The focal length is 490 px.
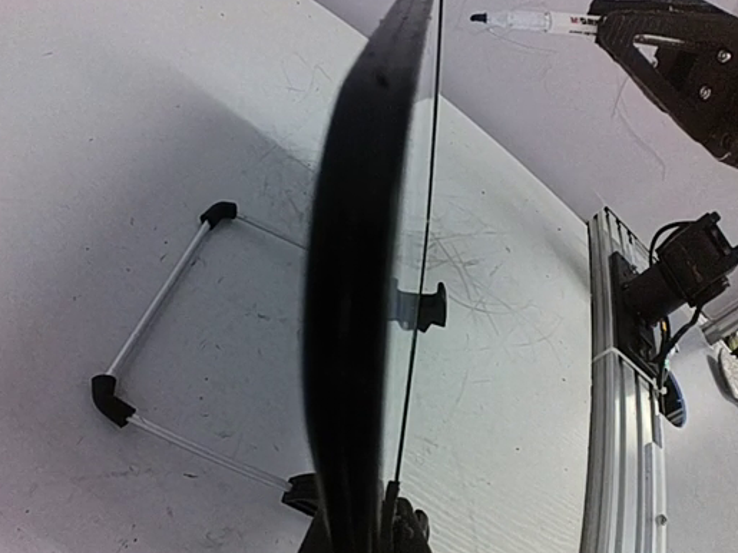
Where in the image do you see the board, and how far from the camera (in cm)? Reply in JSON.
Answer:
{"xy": [358, 262], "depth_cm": 4.6}

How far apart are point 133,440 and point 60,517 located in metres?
0.05

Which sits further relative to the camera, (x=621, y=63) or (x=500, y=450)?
(x=500, y=450)

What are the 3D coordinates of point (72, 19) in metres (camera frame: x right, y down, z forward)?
(-0.257, -0.222, 0.328)

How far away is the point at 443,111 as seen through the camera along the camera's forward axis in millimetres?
617

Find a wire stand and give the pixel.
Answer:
(111, 400)

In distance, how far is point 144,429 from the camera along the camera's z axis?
202 mm

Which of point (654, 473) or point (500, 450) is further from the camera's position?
point (654, 473)

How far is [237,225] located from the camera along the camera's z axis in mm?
306

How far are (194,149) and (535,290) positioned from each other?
34.4 cm

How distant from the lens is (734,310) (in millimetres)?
705

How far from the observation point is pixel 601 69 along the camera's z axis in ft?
1.87

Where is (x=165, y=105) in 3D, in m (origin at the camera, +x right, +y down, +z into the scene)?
(-0.154, -0.129, 0.333)

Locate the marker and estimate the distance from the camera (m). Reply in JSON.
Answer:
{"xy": [538, 23], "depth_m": 0.184}

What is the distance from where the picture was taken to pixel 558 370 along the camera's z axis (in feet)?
1.37

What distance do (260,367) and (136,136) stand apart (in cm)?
18.0

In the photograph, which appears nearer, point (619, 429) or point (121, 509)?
point (121, 509)

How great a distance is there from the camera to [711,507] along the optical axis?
17.18 inches

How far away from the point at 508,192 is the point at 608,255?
0.17 metres

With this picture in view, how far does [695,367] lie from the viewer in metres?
0.63
